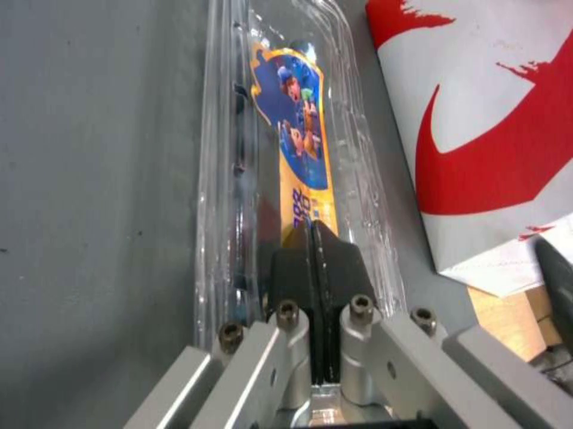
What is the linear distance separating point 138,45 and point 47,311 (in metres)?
0.098

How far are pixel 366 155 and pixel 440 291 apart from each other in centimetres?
11.3

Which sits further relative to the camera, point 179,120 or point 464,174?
point 464,174

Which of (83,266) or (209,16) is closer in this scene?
(83,266)

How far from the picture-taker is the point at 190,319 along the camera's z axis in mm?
113

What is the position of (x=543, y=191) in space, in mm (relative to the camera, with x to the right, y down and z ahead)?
(190, -15, 213)

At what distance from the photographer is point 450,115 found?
0.885ft

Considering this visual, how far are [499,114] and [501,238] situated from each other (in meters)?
0.078

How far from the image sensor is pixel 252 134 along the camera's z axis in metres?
0.154

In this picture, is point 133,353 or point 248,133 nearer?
point 133,353

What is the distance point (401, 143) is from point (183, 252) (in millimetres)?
270

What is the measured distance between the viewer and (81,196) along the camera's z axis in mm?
102

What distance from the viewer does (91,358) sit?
9.0 centimetres

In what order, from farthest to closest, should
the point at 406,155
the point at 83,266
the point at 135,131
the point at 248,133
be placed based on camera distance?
the point at 406,155
the point at 248,133
the point at 135,131
the point at 83,266

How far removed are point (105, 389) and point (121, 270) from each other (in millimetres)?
29

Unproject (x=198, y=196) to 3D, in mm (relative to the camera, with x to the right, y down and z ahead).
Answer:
(-40, -7, 134)

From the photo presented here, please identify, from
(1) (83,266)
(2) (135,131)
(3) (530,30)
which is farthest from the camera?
(3) (530,30)

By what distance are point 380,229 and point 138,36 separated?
18.4 centimetres

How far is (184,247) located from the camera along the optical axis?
121 millimetres

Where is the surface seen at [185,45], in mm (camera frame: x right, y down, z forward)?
(-55, -71, 158)

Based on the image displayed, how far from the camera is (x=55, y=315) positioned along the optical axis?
0.287 feet

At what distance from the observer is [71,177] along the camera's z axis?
0.335ft

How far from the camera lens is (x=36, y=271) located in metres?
0.088
